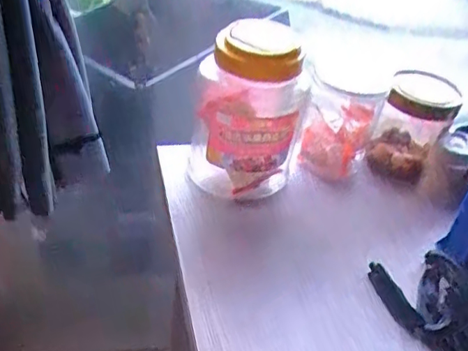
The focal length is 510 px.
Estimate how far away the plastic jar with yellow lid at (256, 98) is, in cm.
53.5
